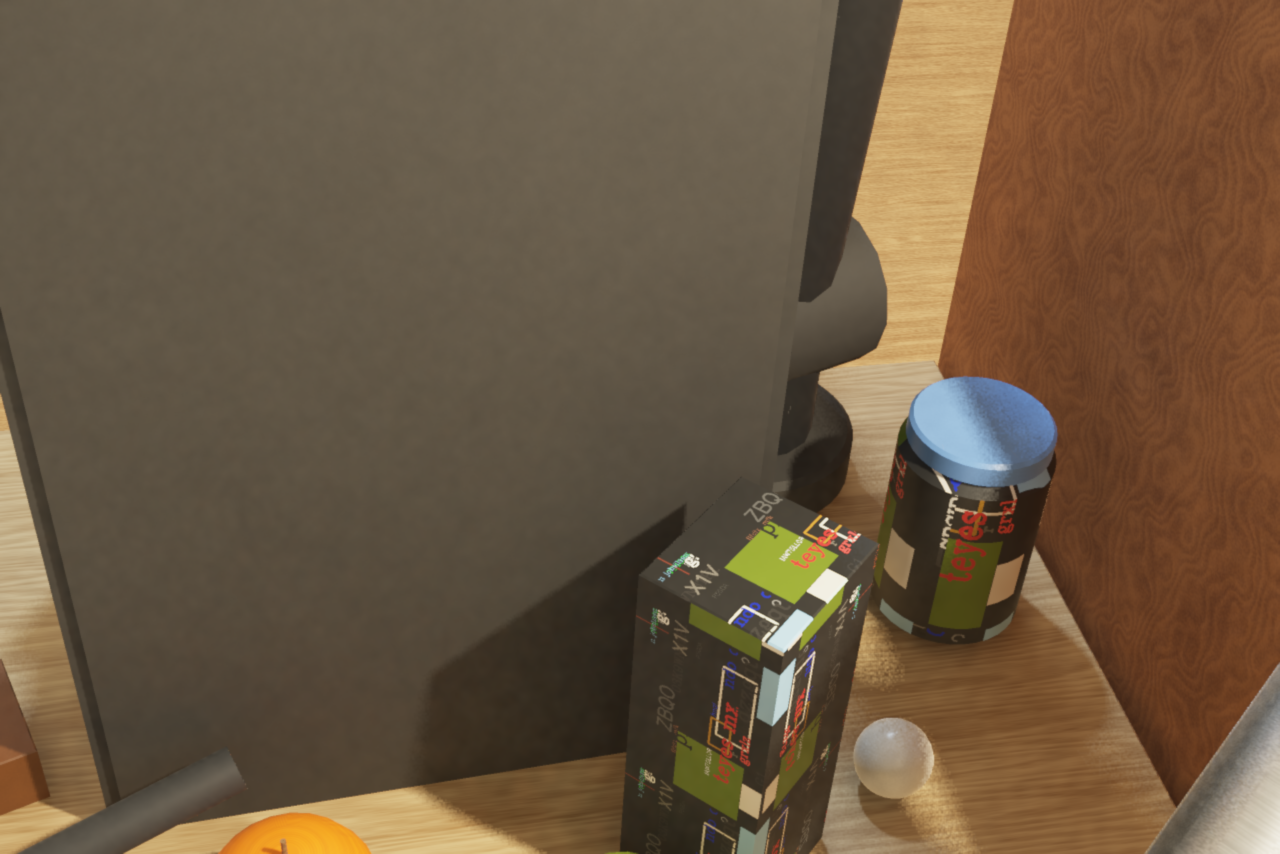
Q1. How far away from the viewer does pixel column 1019, row 699 sit?
A1. 871 millimeters.

Q2. The ball near column 893, row 758 — depth?
A2. 791 millimeters.

Q3. So how far away from us is the jar near column 963, row 509 in this picture?
A3. 831 millimeters.

